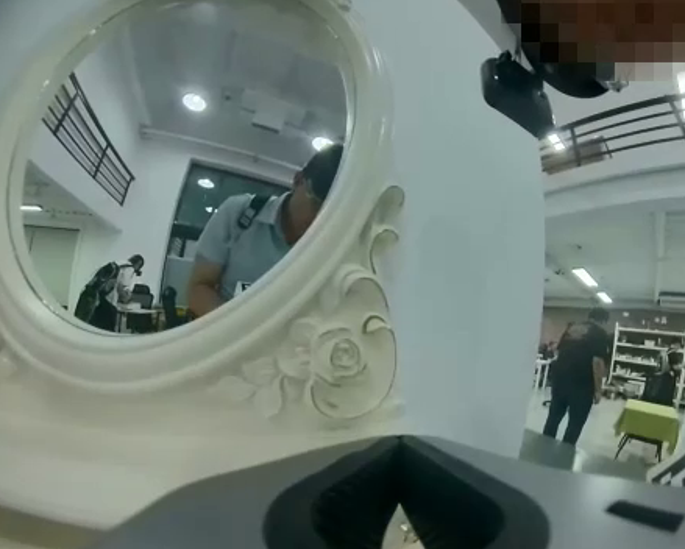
If you measured straight from the surface at x=354, y=114 to the surface at x=507, y=189 with a ruler, what would you get?

About 398 millimeters, straight-line.

Please give distance of the surface at x=556, y=144 from the surface at x=587, y=289.

Looks like 3098 millimeters.

Need depth of the surface at x=507, y=189 from the camera.

Depth: 468 millimeters.

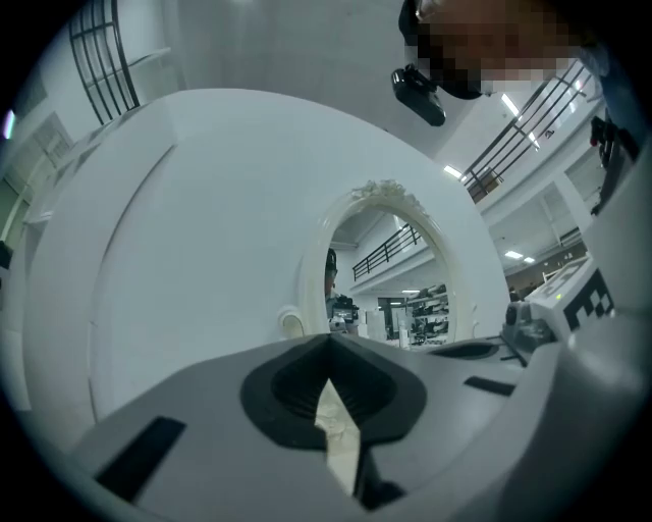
If you measured straight from the surface at x=318, y=172 to the surface at x=301, y=119 with a ruler, what would you get?

About 540 millimeters, straight-line.

Please give distance of the surface at x=230, y=268 from the surface at x=400, y=129.

Looks like 4851 millimeters.

Need depth of the surface at x=400, y=129 from the camera.

Depth: 3055 millimeters.

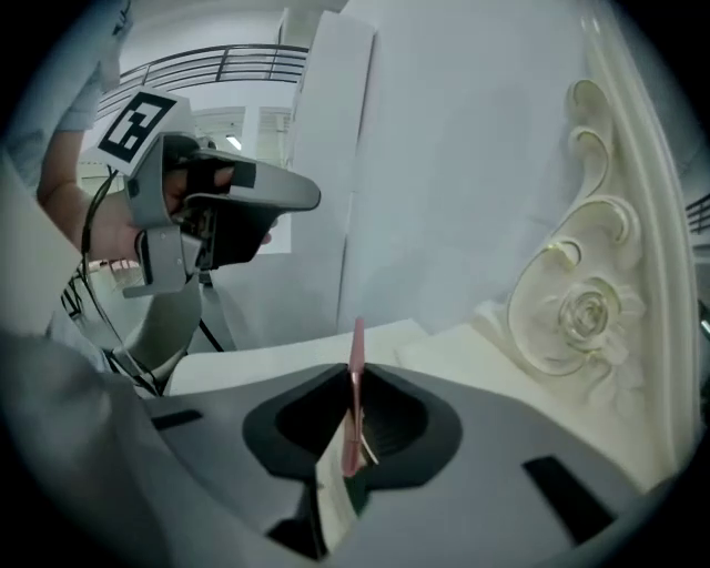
If you measured straight from the surface at x=208, y=261 to the surface at x=300, y=188 with a ruler, what would you get?

About 111 millimeters, straight-line.

Please give distance of the surface at x=303, y=153 from the surface at x=433, y=297.

Looks like 657 millimeters.

Need depth of the surface at x=303, y=153 from the camera.

Depth: 525 millimeters.

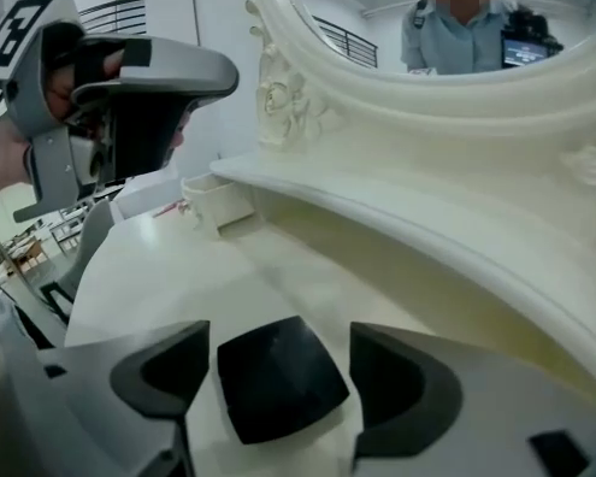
If you measured straight from the small open drawer near x=211, y=198 to the surface at x=431, y=154 with a ruler, what would you get?

About 260 millimeters, straight-line.

Please give distance of the surface at x=381, y=112 from the surface at x=243, y=135.

Looks like 536 millimeters.

Need depth of the small open drawer near x=211, y=198 from the camera.

Depth: 227 millimeters.

